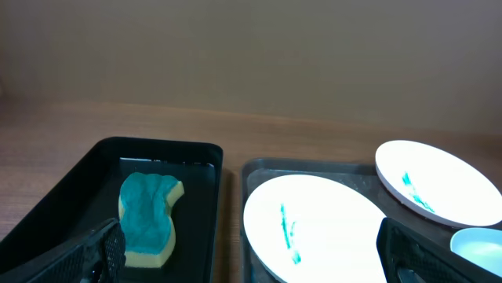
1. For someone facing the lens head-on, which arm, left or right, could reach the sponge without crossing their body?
right
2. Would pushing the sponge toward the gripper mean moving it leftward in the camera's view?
no
